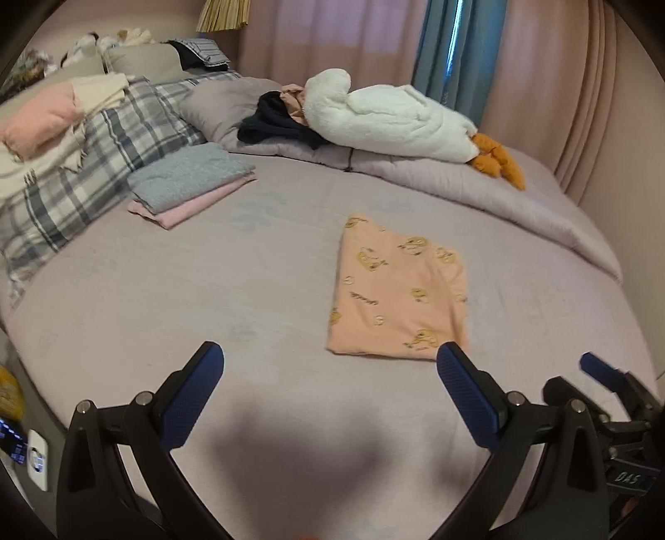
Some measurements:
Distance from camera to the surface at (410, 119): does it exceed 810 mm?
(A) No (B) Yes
(A) No
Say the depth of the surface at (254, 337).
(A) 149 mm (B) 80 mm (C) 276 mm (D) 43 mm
(C) 276 mm
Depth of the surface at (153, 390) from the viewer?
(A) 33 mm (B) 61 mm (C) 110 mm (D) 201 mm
(D) 201 mm
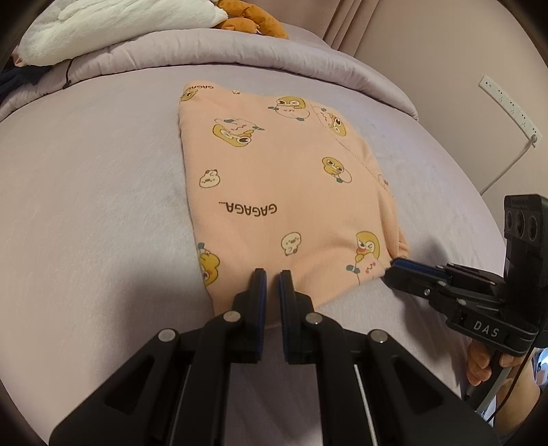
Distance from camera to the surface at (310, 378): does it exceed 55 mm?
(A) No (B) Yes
(B) Yes
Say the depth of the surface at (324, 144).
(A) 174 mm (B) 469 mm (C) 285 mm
(A) 174 mm
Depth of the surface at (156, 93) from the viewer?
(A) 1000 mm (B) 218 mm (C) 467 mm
(B) 218 mm
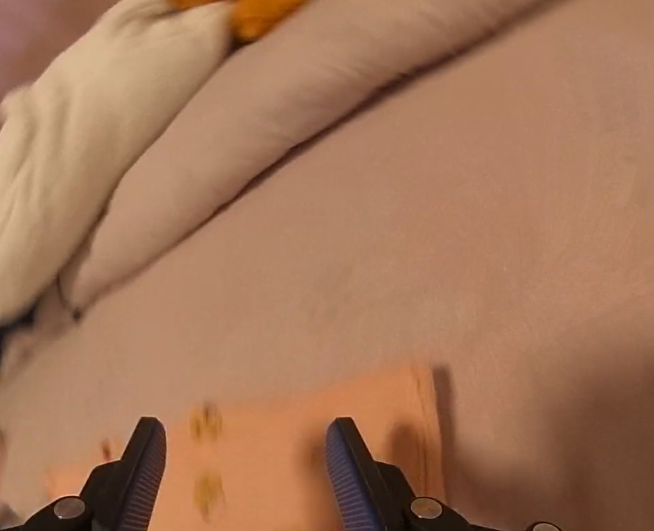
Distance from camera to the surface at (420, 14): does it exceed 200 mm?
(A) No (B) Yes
(B) Yes
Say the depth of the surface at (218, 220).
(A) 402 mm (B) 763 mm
(A) 402 mm
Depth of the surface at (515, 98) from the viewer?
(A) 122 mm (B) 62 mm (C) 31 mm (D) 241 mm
(D) 241 mm
